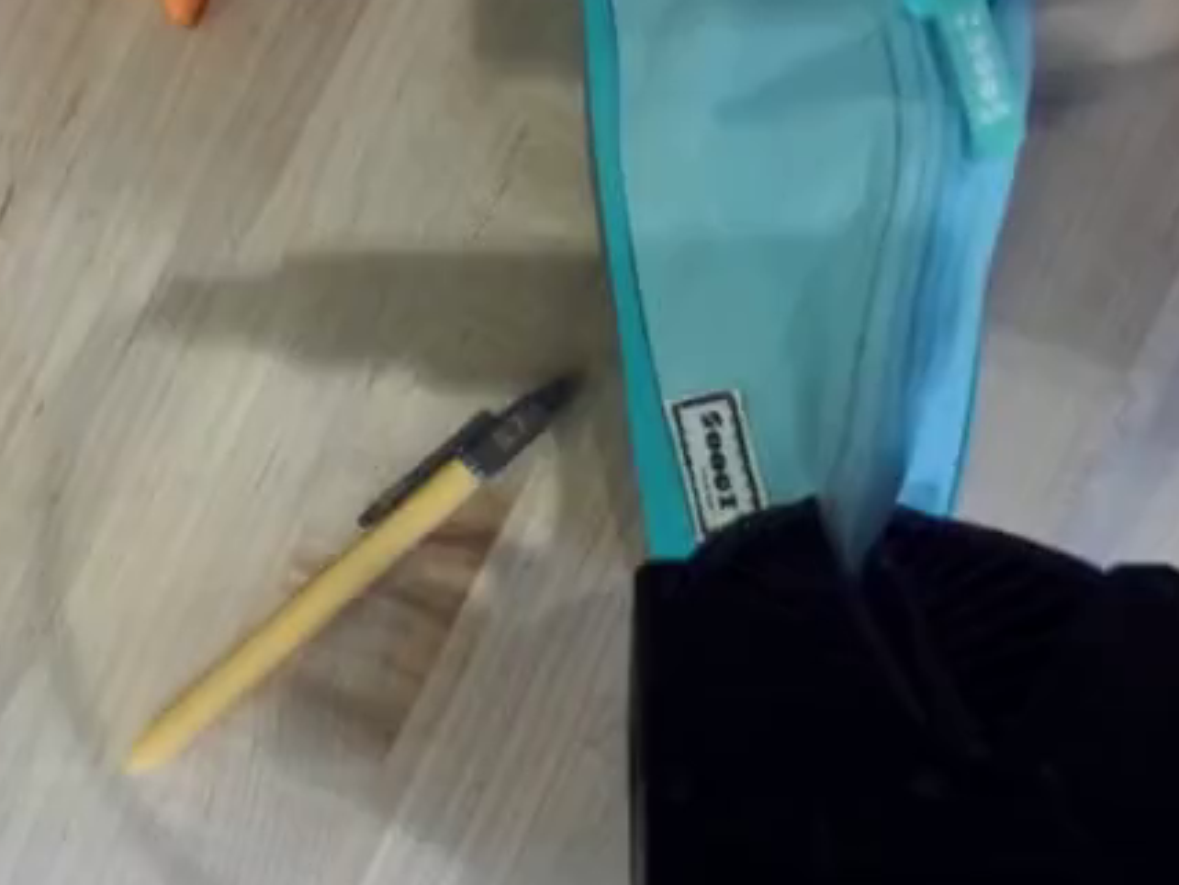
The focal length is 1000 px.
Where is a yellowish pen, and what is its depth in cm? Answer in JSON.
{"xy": [329, 599], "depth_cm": 25.2}
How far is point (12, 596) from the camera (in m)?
0.252
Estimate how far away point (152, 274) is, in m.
0.253
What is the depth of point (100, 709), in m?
0.255
